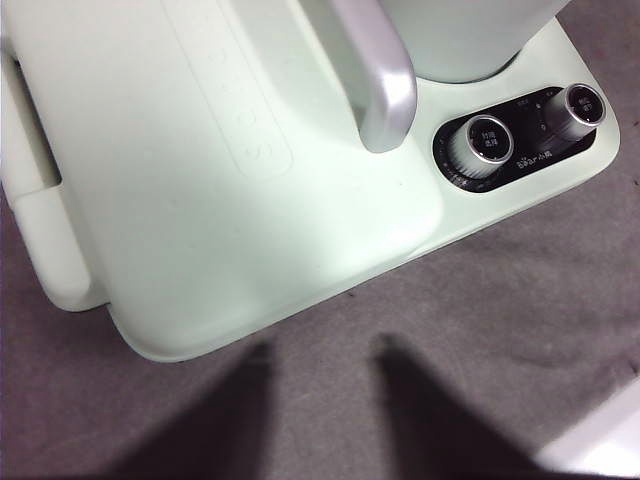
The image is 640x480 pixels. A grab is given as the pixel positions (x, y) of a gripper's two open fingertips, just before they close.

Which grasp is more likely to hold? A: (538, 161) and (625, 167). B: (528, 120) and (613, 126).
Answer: B

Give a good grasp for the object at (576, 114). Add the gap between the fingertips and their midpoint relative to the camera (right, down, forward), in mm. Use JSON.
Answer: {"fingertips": [[542, 84], [596, 148]], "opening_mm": 56, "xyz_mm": [163, -84, 309]}

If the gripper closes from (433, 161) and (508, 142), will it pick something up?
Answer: Yes

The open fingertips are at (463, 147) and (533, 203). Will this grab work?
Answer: No

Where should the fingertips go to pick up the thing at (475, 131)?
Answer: [[440, 121], [503, 186]]

